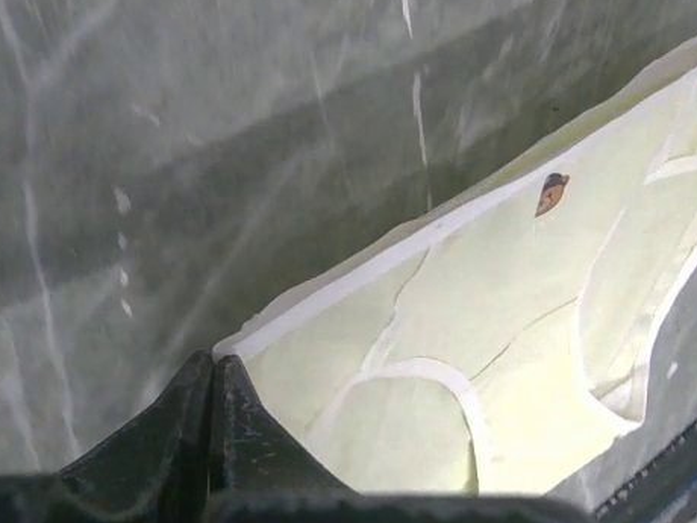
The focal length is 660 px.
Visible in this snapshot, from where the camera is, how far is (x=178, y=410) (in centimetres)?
10.0

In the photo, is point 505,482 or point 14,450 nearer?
point 14,450

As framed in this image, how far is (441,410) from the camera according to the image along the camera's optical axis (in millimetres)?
277

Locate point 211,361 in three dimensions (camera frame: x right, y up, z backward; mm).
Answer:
(-28, -20, -131)

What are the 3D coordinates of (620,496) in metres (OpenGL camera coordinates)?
(0.174, -0.153, -0.451)

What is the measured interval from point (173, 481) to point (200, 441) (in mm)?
18

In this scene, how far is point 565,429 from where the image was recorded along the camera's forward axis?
35.4 cm

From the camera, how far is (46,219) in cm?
15.0

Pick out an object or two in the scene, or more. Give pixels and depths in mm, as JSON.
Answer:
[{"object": "underwear", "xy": [511, 313], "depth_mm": 282}]

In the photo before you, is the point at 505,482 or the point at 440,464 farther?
the point at 505,482

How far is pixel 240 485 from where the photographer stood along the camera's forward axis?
0.244 feet

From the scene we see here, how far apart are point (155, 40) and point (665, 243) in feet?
0.897

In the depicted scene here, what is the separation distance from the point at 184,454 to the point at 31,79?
0.321ft

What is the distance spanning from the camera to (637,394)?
0.382m

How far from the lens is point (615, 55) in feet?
0.898

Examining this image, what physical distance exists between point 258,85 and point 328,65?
24 mm

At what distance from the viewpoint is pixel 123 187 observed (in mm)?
160
